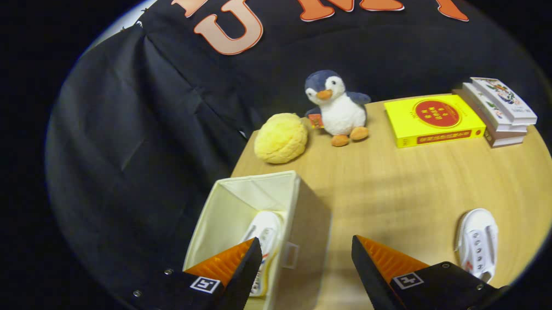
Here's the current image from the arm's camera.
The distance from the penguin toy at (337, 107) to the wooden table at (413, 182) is 0.269 meters.
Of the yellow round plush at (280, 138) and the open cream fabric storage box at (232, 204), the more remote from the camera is the yellow round plush.
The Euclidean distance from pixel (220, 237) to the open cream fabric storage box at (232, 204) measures 0.082 meters.
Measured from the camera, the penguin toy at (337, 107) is 0.411 meters away.
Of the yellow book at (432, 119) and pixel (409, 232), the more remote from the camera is the yellow book at (432, 119).
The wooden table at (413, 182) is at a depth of 0.282 meters.
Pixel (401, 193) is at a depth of 0.285 meters.
